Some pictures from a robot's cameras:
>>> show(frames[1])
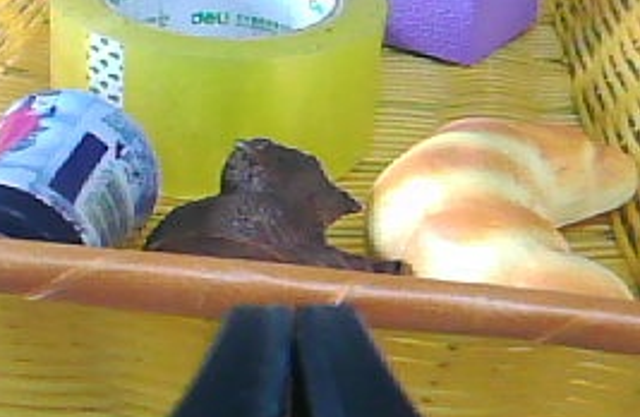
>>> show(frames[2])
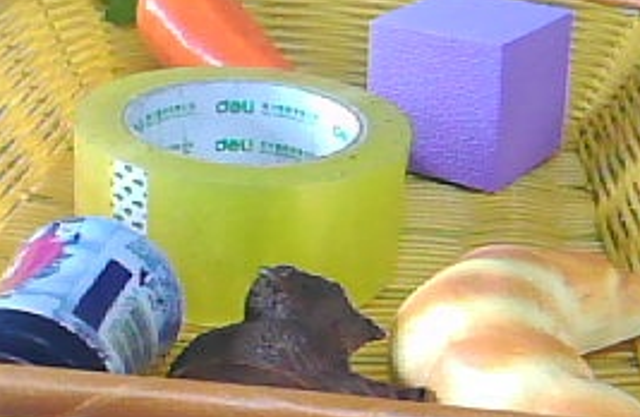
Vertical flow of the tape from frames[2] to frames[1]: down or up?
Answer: up
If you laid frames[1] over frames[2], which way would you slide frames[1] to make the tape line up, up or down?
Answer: down
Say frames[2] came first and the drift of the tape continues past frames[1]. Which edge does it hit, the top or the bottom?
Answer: the top
